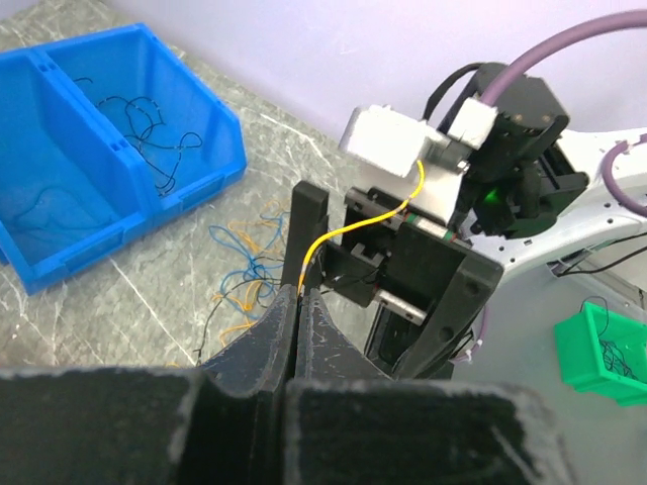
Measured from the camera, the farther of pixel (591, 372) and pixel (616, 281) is pixel (616, 281).
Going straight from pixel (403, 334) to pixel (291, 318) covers 52.6cm.
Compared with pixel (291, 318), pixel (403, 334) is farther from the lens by 50.0cm.
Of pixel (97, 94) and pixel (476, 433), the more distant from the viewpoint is pixel (97, 94).
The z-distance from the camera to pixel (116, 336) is 48.4cm.
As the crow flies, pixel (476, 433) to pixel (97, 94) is 70.7cm.
